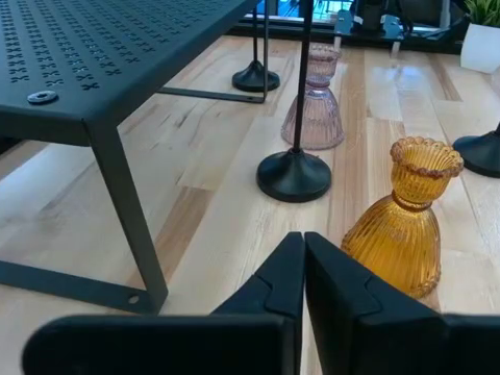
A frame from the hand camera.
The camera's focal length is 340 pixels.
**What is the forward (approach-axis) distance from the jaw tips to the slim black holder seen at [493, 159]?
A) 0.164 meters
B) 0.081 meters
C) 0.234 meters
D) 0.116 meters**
C

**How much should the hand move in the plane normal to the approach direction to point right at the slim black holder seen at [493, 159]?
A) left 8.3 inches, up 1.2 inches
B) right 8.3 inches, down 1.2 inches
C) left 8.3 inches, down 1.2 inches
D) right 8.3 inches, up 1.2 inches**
B

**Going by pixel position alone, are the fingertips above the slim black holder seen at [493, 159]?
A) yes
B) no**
B

